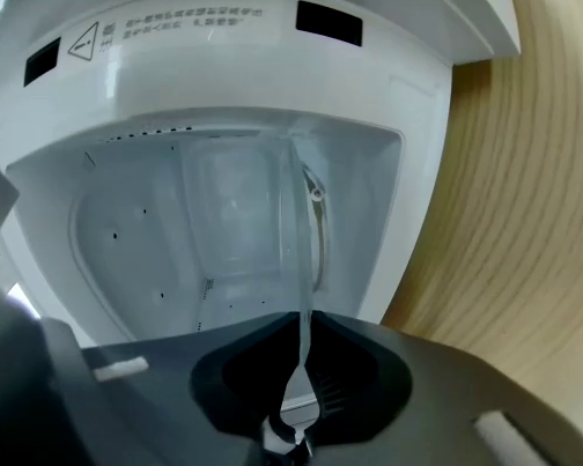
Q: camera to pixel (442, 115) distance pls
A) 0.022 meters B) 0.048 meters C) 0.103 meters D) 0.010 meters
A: B)
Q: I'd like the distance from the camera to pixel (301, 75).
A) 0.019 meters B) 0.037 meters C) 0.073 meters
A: B)
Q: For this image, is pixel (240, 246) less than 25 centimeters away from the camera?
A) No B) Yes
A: A)
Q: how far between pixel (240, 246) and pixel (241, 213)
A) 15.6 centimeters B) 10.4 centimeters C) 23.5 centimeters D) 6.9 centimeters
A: D)
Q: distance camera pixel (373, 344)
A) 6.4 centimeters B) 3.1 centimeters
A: A)
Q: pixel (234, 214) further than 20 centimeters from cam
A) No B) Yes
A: B)
